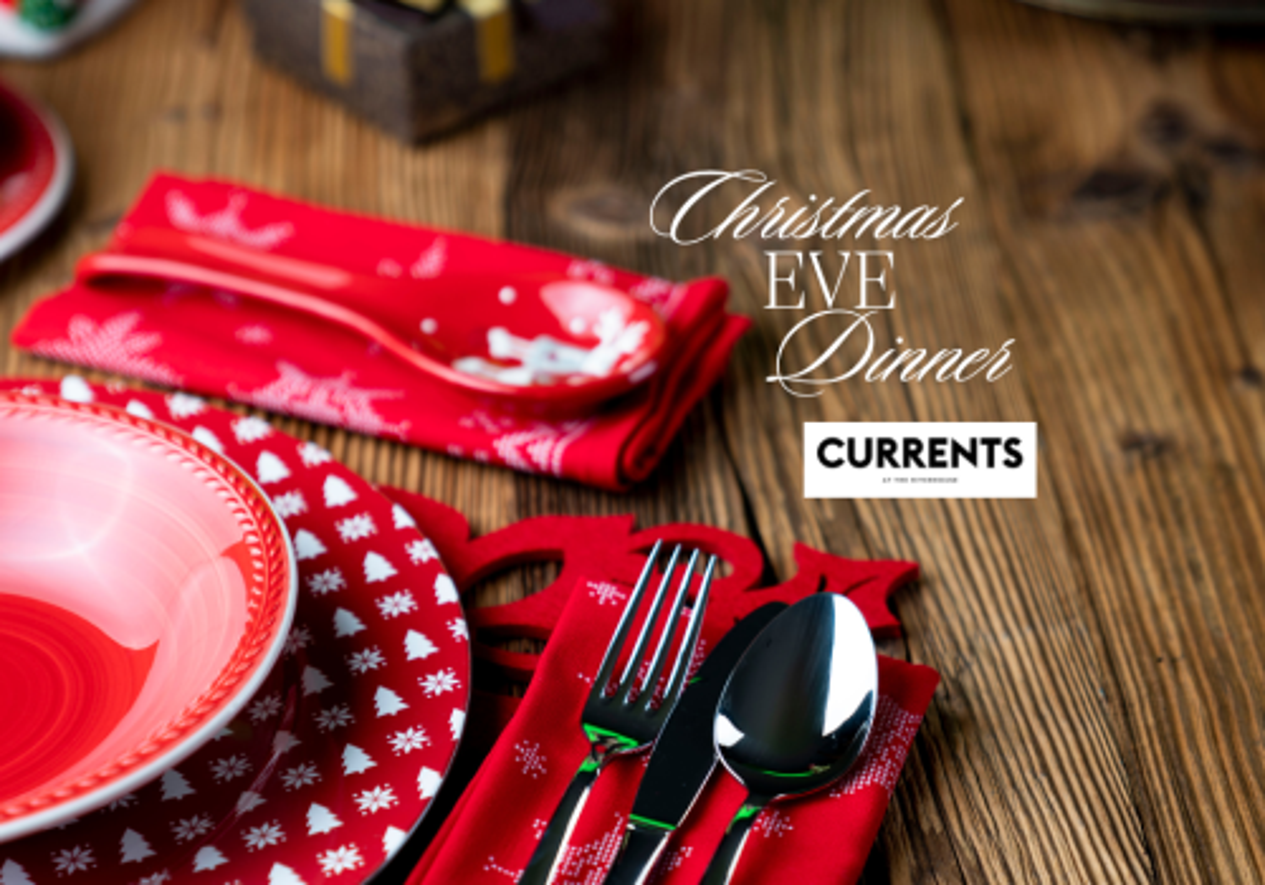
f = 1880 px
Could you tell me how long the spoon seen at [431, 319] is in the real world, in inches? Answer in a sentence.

Judging from the image, the spoon seen at [431, 319] is about 7.0 in long.

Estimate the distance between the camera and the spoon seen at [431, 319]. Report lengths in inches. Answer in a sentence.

The estimated depth of the spoon seen at [431, 319] from the camera is 22.9 in.

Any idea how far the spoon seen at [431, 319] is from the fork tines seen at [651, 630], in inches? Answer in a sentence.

As the crow flies, the spoon seen at [431, 319] to the fork tines seen at [651, 630] is 6.1 in.

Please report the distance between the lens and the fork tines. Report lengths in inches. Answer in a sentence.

In this image, the depth of the fork tines is roughly 18.6 in.

